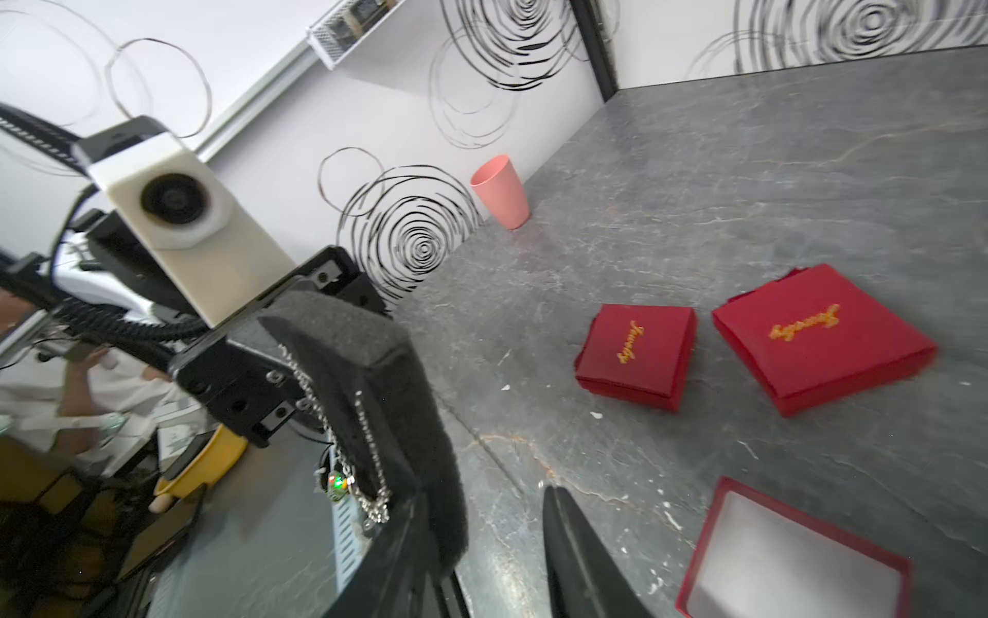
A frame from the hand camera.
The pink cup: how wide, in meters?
about 0.069 meters
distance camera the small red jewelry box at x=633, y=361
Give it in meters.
about 0.304 meters
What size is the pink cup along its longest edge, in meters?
about 0.119 meters
